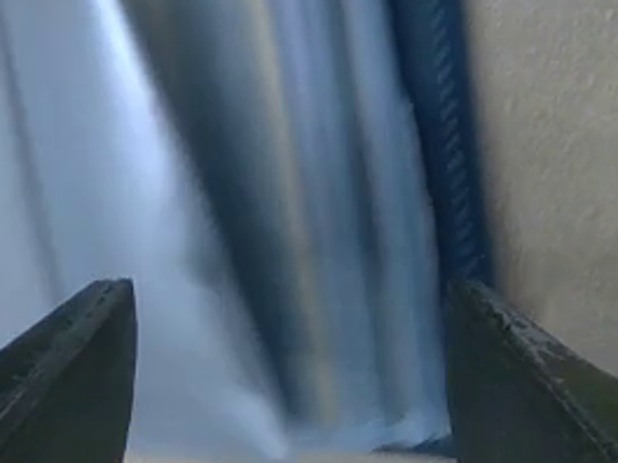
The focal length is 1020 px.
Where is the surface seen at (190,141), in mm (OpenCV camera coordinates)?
(-20, -16, 175)

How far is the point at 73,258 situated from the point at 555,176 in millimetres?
91

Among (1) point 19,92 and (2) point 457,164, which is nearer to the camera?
(2) point 457,164

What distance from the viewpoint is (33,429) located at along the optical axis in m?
0.091

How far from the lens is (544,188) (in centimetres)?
16.8

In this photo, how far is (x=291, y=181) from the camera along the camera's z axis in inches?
6.73

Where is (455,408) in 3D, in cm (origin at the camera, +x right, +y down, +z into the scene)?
(1.9, 2.3, 13.6)

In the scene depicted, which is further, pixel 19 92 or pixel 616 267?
pixel 19 92

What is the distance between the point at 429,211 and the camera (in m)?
0.172

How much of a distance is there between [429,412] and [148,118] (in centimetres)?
6.9

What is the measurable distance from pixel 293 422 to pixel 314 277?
27 millimetres

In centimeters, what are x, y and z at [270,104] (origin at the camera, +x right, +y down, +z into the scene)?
(-0.6, -2.1, 16.8)

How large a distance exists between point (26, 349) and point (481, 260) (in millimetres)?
87

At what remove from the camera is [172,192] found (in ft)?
0.568

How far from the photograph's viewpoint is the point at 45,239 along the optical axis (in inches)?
7.92

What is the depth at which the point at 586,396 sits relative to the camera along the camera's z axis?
9.9cm

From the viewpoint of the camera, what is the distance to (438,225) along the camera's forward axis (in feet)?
0.567

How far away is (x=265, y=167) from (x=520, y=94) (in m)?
0.044

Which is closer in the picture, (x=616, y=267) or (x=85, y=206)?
(x=616, y=267)

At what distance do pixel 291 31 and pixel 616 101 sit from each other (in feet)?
0.173

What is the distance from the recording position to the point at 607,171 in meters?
0.163
